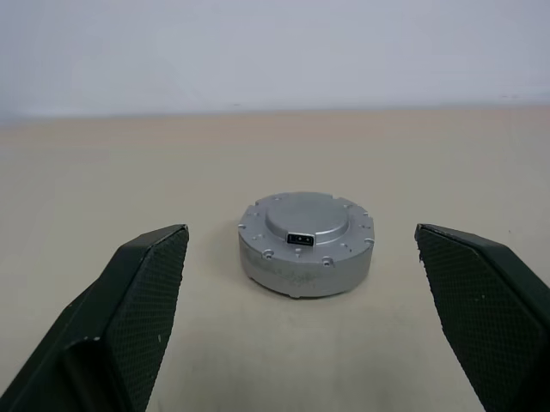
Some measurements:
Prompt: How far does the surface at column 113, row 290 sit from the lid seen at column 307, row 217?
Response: about 16.6 cm

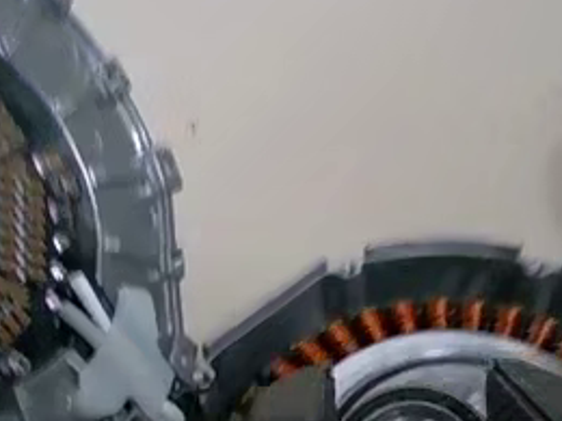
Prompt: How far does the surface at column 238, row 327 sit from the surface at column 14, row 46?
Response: about 5.5 cm

